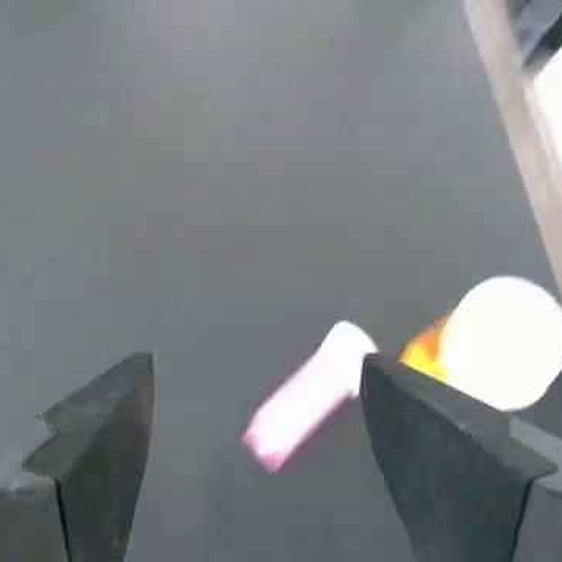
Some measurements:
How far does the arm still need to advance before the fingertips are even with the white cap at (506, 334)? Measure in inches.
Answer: About 3.4 inches
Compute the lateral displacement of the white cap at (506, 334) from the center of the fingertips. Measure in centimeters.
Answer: Right 10.7 centimeters
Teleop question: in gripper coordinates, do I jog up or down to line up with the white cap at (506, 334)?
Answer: Down
